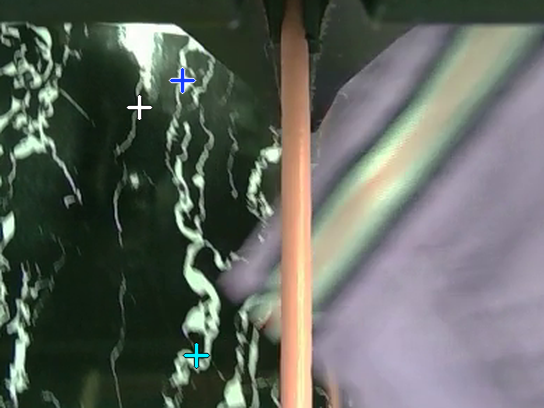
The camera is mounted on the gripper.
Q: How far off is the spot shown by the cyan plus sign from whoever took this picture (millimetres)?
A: 389 mm.
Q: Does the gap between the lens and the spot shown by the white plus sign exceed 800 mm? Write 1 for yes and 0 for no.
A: 0
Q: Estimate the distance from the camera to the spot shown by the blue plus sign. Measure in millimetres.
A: 382 mm.
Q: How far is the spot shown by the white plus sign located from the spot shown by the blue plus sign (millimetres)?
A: 35 mm.
